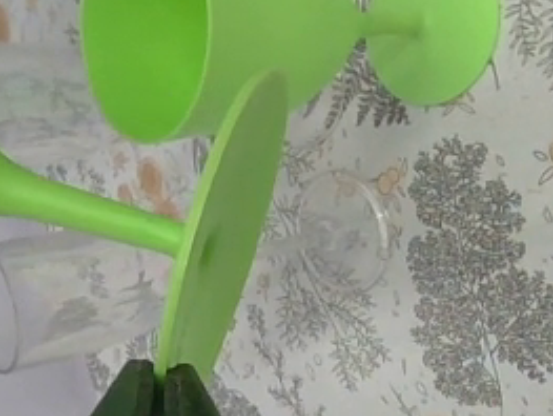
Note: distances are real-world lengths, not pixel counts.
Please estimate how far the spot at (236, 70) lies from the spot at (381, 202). 18.1 centimeters.
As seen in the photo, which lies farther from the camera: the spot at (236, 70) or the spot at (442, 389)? The spot at (442, 389).
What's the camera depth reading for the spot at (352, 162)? 45.3 centimeters.
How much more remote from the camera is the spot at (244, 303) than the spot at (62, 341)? 21.4 centimeters.
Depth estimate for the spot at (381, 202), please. 44.1 centimeters.
